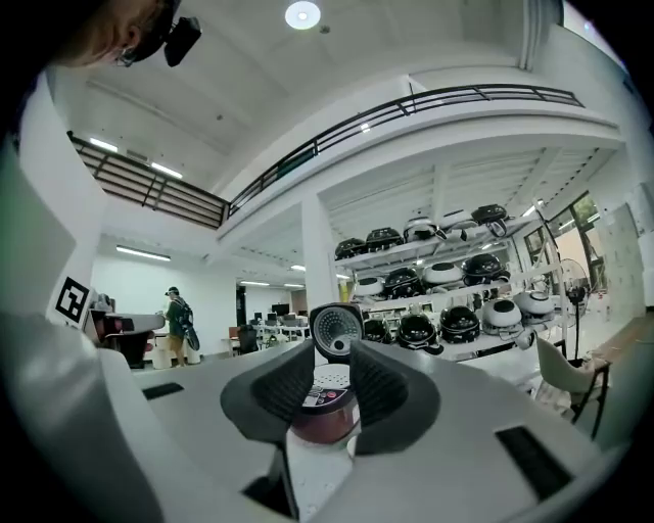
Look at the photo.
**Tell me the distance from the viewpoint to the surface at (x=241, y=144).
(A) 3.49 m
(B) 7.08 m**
(A)

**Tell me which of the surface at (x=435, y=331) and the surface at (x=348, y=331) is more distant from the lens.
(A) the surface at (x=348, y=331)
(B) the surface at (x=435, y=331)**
(B)

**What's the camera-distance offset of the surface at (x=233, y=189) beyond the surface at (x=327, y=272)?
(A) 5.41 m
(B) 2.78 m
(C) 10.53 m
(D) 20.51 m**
(B)

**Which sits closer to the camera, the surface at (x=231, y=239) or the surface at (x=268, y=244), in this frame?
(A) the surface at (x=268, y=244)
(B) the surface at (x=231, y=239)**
(B)

